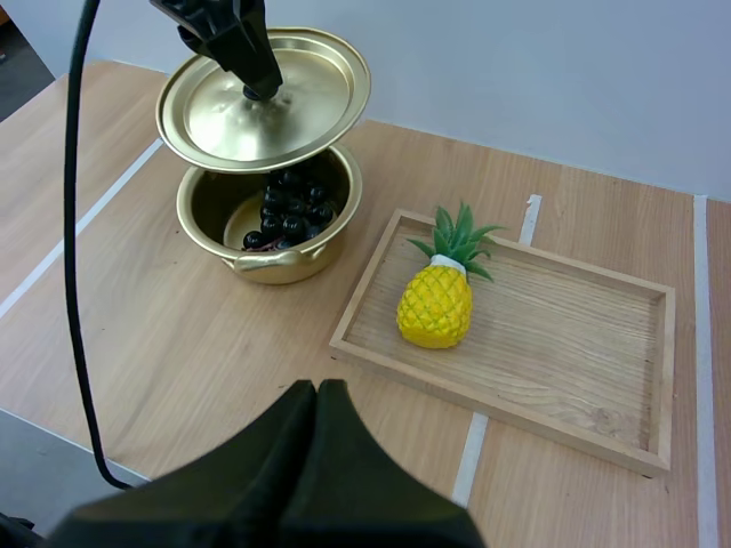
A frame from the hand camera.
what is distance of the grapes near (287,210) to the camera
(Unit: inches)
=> ~16.2 inches
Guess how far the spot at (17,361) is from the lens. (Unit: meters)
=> ~0.388 meters
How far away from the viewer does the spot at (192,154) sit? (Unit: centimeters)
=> ~33.3 centimeters
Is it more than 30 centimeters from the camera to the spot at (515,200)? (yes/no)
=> Yes
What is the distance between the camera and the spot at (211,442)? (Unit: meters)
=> ~0.346 meters
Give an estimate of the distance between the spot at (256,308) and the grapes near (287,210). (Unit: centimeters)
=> ~9.6 centimeters
